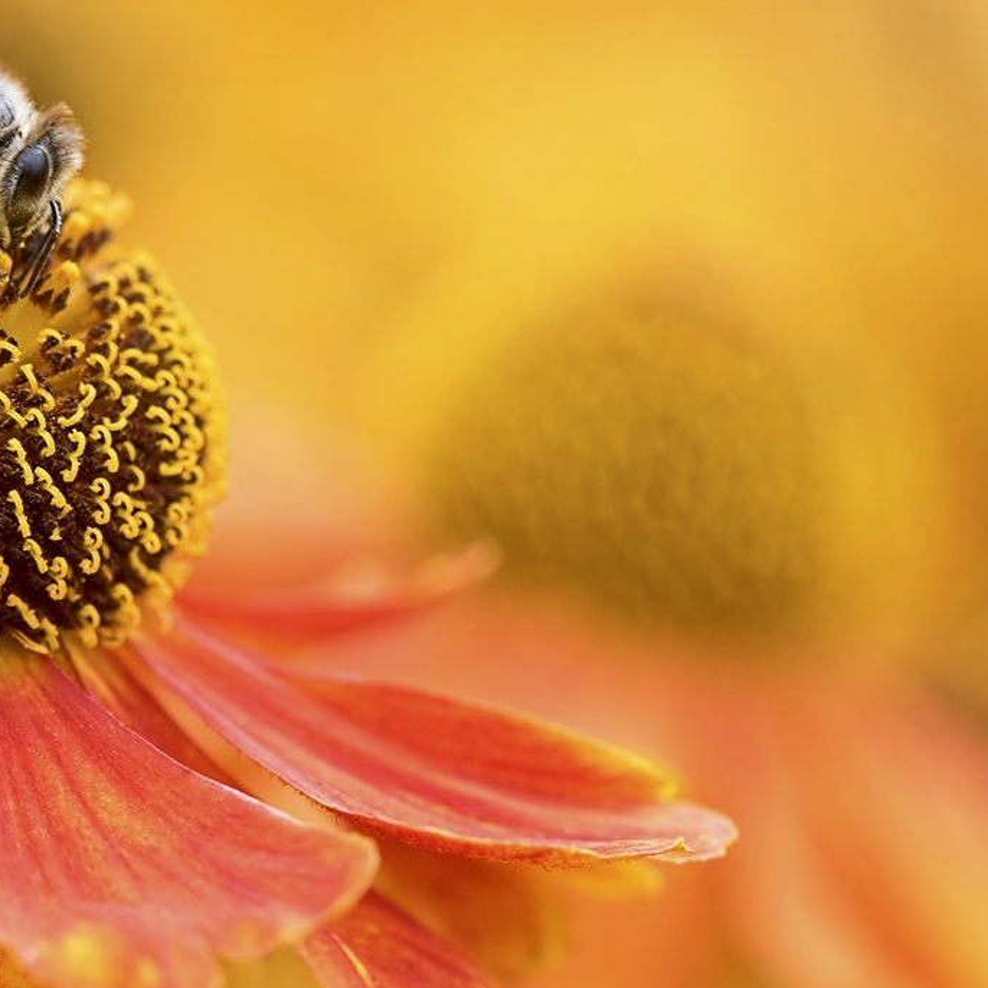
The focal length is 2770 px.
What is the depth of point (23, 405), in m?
0.083
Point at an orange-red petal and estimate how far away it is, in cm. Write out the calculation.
Position in the image: (434, 764)
Endpoints: (140, 666), (722, 850)
Apparent size = √((722 - 140)² + (850 - 666)²) = 610 px
Real size ≈ 1.9 cm
Distance = focal length × real size / apparent size = 2770 × 1.9 / 610 = 8.6 cm
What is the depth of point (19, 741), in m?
0.081
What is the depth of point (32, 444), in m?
0.083
